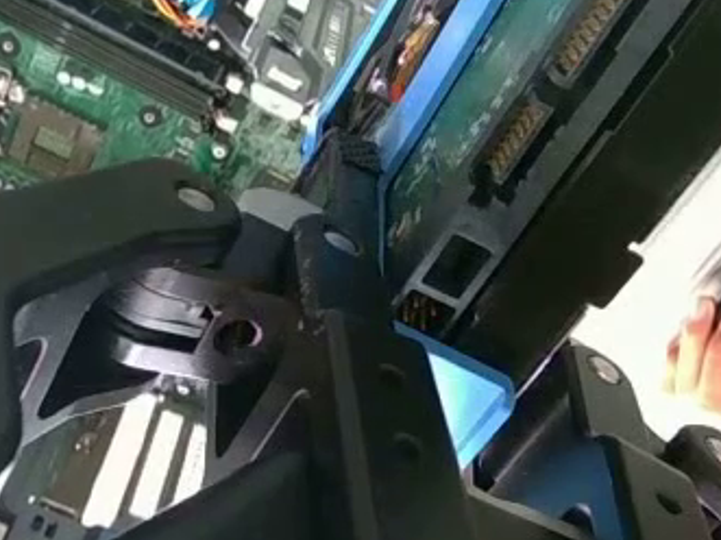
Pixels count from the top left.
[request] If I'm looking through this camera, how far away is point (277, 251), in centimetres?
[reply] roughly 11.7cm
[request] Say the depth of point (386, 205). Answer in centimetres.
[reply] roughly 14.2cm
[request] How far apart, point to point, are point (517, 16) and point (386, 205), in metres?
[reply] roughly 0.036m
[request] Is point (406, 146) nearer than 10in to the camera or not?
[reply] yes
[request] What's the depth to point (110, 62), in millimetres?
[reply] roughly 411mm
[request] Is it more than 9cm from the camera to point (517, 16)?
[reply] yes
